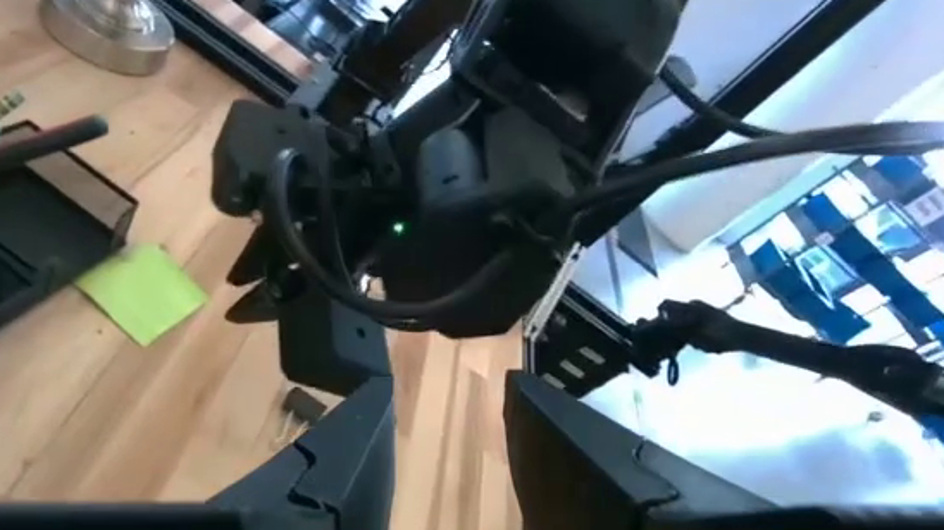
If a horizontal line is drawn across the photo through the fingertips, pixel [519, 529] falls below it.
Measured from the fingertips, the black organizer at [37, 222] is 43 centimetres away.
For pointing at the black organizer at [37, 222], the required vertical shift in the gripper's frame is down.
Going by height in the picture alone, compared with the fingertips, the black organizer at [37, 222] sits higher.
